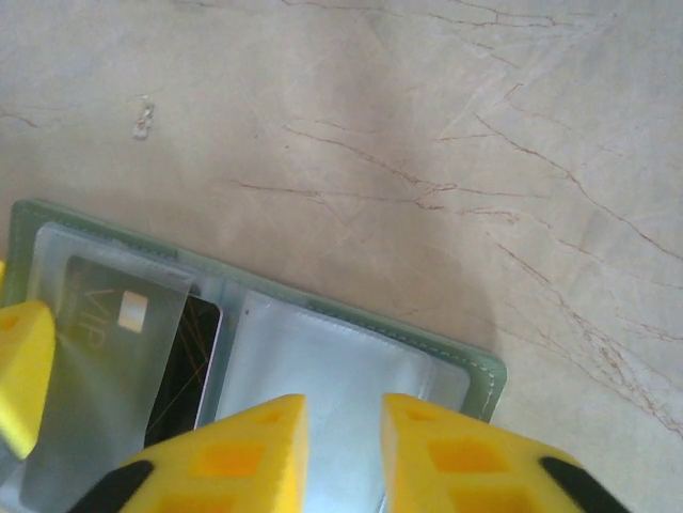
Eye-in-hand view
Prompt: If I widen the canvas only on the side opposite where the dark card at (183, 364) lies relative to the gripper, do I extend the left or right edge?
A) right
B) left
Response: A

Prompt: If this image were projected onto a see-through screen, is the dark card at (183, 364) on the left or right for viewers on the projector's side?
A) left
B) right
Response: A

